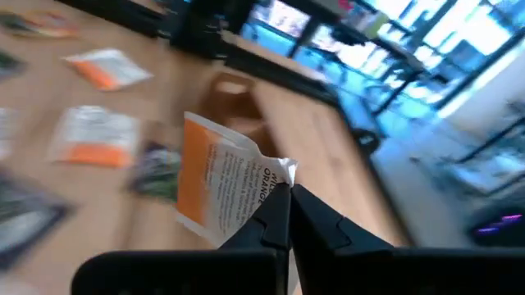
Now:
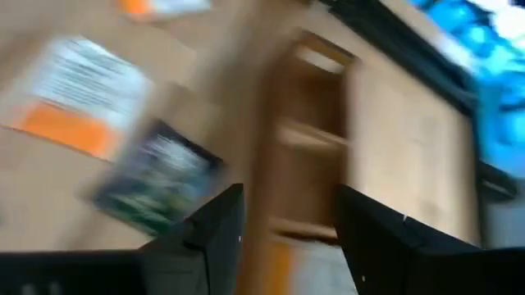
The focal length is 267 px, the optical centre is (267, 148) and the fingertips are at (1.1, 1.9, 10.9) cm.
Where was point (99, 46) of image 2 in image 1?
[96, 107]
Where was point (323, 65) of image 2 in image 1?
[235, 91]
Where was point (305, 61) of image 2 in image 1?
[223, 91]
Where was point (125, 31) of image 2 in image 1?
[104, 98]
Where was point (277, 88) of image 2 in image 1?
[213, 110]
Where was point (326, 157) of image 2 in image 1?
[260, 136]
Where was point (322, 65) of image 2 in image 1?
[234, 90]
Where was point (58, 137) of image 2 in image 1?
[93, 160]
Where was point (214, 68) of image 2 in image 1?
[170, 107]
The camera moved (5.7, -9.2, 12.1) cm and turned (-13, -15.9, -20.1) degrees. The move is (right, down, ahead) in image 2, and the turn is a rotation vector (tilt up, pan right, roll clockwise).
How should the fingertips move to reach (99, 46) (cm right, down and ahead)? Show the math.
Match in image 1: (96, 107)
Lens distortion: small
Corrected for the turn = (96, 107) rotated by (13, 15.9, 20.1) degrees = (209, 8)
Shift in x = 209 - 99 = 110 px
Pixels from centre = 209 - 267 = -58 px
Depth = (focal length * move right - pixels from centre * move ahead) / shift = (267 * 5.7 - (-58) * 12.1) / 110 = (1521.9 - (-701.8)) / 110 = 2223.7 / 110 = 20.2 cm
Right of the camera: about -12.9 cm
Down from the camera: about -7.9 cm
From the fingertips = (right, down, depth) - fingertips = (-12.9, -7.9, 20.2) - (1.1, 1.9, 10.9) = (-14.0, -9.8, 9.3) cm
If I closed now, would that point be between the fingertips? no
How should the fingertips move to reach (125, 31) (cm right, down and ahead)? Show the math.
Match in image 1: (104, 98)
Lens distortion: small
Corrected for the turn = (104, 98) rotated by (13, 15.9, 20.1) degrees = (218, 1)
Shift in x = 218 - 125 = 93 px
Pixels from centre = 218 - 267 = -49 px
Depth = (focal length * move right - pixels from centre * move ahead) / shift = (267 * 5.7 - (-49) * 12.1) / 93 = (1521.9 - (-592.9)) / 93 = 2114.8 / 93 = 22.7 cm
Right of the camera: about -12.2 cm
Down from the camera: about -10.1 cm
From the fingertips = (right, down, depth) - fingertips = (-12.2, -10.1, 22.7) - (1.1, 1.9, 10.9) = (-13.3, -12.0, 11.8) cm
If I closed now, would that point be between the fingertips? no
